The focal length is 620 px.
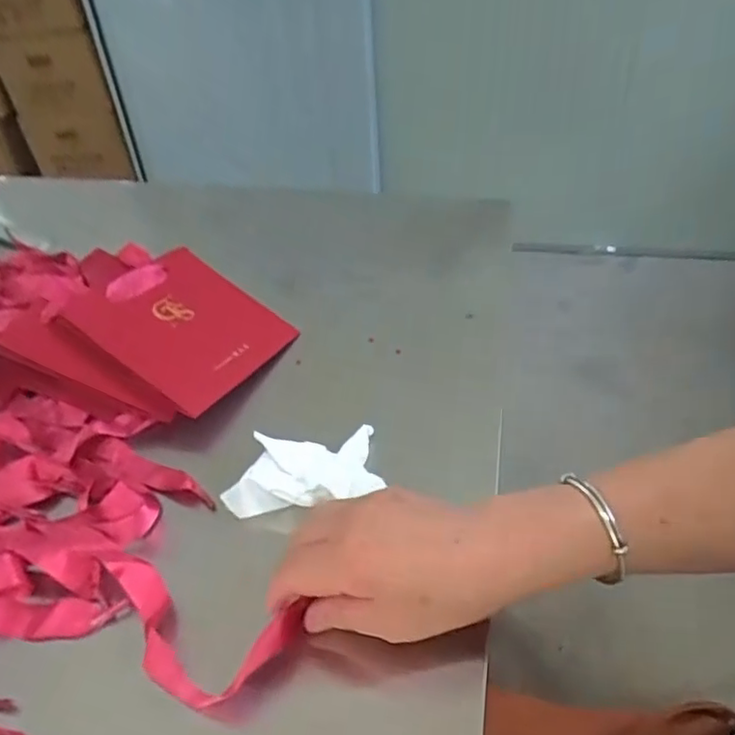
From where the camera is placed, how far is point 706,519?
32.4 cm

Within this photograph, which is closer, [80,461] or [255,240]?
[80,461]

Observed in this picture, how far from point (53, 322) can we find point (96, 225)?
0.407 m

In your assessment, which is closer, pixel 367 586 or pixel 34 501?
pixel 367 586

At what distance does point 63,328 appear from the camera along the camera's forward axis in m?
0.475

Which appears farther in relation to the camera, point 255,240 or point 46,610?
point 255,240

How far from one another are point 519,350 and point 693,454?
159.8 cm

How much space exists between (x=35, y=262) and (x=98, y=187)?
308 millimetres

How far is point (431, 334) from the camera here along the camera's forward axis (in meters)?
1.840

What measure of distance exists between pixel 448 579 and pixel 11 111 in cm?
239.8

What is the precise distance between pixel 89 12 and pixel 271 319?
177.1cm

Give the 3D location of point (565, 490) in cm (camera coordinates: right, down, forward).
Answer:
(10.9, 6.7, 34.0)

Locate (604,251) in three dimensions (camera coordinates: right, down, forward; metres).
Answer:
(0.857, -0.420, 2.232)

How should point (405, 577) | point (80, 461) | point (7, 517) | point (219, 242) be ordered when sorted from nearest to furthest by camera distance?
point (405, 577)
point (7, 517)
point (80, 461)
point (219, 242)

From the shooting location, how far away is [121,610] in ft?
1.194

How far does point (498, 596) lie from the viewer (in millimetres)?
308

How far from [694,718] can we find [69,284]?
0.571m

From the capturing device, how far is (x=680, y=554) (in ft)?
1.079

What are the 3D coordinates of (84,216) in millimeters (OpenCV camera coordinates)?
(-379, -202, 823)

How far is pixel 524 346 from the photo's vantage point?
1872 mm

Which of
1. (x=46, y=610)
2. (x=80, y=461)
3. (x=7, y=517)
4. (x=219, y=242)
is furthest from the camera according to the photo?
(x=219, y=242)

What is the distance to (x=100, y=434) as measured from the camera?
459mm

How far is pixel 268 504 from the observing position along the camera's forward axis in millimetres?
402
